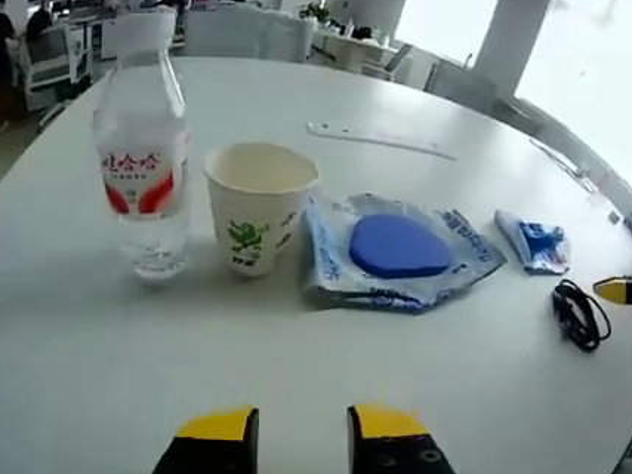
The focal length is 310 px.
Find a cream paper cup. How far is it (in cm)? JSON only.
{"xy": [261, 206], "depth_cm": 18.2}
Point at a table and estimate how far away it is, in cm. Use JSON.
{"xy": [43, 363], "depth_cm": 14.6}
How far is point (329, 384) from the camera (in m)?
0.188
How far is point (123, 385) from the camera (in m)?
0.157
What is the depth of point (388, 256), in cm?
25.9
